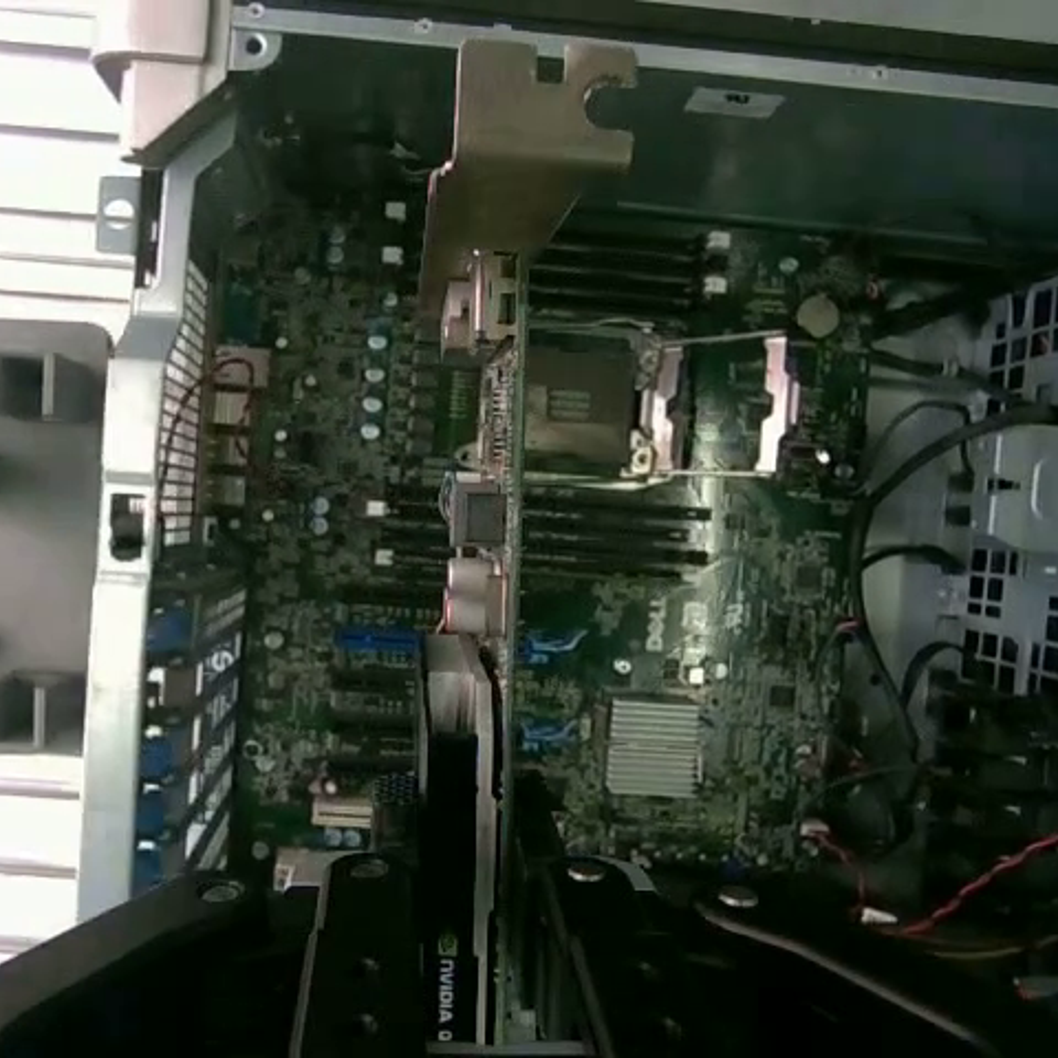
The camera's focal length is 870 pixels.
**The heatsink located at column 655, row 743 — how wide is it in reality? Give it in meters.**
0.046 meters

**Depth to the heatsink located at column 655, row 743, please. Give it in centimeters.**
40.8 centimeters

